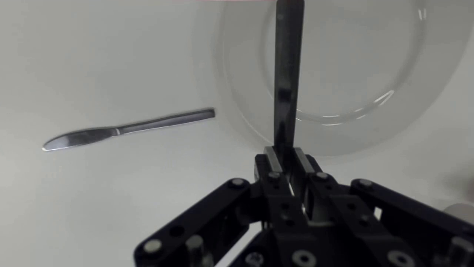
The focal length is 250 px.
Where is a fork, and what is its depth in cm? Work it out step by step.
Position in the image: (287, 71)
Endpoints: (274, 76), (299, 77)
Apparent size = √((299 - 274)² + (77 - 76)²) = 25 px
True size ≈ 1.4 cm
Depth = focal length · true size / apparent size = 250 · 1.4 / 25 = 14.0 cm
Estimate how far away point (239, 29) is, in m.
0.245
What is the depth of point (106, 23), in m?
0.250
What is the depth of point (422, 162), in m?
0.350
